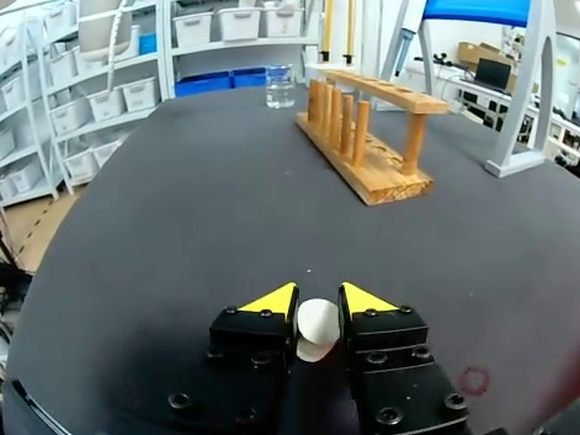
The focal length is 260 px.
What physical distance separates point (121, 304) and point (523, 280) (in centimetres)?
26.1

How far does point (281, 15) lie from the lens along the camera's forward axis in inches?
56.19

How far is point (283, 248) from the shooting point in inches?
6.69

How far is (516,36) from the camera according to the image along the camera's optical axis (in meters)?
2.180

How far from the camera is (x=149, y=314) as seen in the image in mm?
127

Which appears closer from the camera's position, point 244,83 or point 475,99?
point 244,83

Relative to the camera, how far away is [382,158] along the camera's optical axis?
0.242 metres

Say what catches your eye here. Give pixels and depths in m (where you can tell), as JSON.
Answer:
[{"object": "white stopper", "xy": [318, 327], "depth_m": 0.090}, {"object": "small glass beaker", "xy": [280, 88]}]

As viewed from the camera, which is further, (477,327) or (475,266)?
(475,266)

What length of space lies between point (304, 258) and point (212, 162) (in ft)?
0.590

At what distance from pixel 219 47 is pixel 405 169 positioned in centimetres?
182.0

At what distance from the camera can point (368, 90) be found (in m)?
0.216

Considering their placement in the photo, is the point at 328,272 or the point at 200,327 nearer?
the point at 200,327

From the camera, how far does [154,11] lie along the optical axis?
1.419 meters

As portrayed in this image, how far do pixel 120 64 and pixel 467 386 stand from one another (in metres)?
2.137

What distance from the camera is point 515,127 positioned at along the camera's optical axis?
0.649 feet

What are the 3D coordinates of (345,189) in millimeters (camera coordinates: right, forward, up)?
(49, 225, 25)

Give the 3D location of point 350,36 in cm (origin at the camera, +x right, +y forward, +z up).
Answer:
(45.9, 171.0, 147.6)
